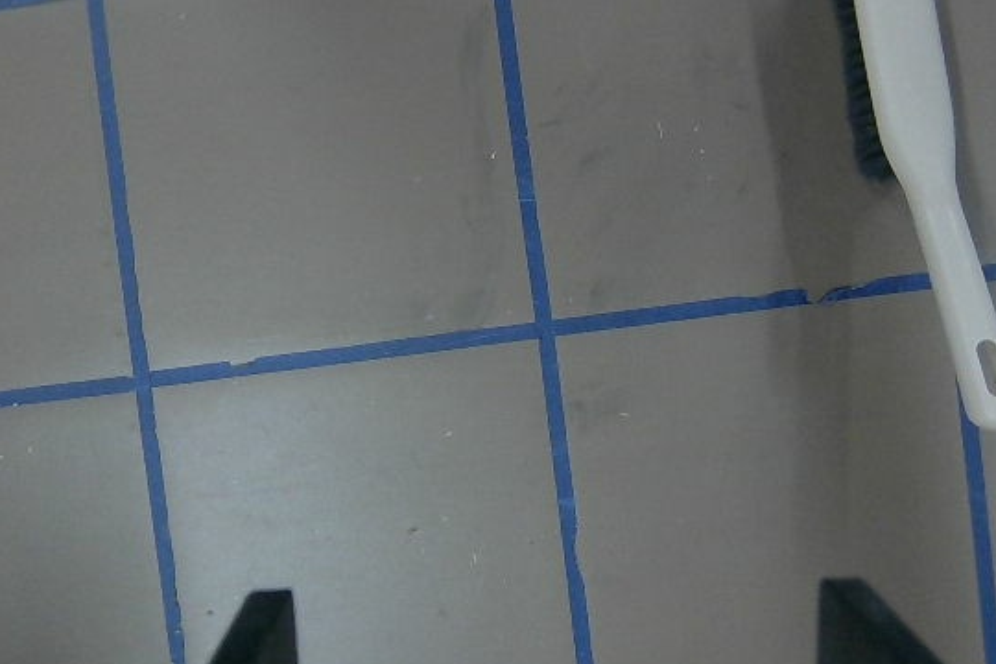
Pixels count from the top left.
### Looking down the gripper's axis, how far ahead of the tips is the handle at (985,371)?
256 millimetres.

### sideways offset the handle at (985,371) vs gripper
Right: 227 millimetres.

